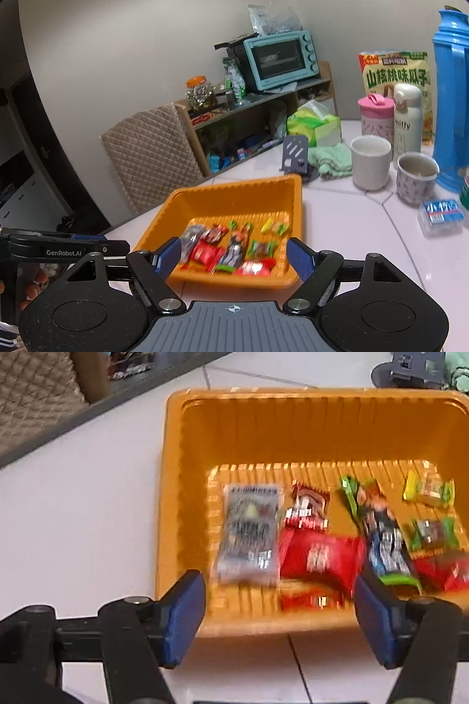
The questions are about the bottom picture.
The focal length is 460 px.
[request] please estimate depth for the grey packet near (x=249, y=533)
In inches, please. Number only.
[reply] 12.9
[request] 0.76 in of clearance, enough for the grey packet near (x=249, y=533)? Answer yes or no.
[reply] No
